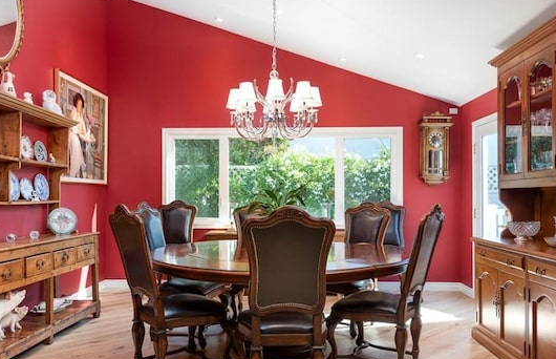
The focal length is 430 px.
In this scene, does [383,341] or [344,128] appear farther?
[344,128]

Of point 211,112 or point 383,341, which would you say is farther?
point 211,112

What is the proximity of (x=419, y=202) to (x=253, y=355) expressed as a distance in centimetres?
351

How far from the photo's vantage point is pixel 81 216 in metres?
4.75

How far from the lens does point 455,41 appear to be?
3.59 metres

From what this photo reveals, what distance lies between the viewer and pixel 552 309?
2375 millimetres

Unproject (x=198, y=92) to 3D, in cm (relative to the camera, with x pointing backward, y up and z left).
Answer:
(-537, 108, 99)

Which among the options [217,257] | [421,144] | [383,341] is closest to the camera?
[217,257]

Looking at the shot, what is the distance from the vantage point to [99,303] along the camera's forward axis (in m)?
4.02

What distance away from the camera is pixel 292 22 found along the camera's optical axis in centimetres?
431

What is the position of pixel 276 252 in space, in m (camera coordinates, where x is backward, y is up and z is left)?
(-2.20, -0.38, 0.01)

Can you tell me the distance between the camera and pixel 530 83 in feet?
9.63

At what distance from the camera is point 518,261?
272 centimetres

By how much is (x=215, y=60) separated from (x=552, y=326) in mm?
4435

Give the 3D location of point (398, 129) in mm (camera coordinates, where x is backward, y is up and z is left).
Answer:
(-5209, 606, -1466)

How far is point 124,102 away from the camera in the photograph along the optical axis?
5417 millimetres

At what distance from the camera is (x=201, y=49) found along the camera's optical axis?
5.37 meters

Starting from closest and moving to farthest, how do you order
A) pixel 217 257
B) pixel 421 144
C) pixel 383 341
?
pixel 217 257, pixel 383 341, pixel 421 144

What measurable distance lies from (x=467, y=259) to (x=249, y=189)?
8.90 ft

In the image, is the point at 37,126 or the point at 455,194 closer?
the point at 37,126

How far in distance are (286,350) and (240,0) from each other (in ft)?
10.7

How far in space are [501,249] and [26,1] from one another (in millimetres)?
4415

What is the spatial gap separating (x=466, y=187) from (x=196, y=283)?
3337 mm
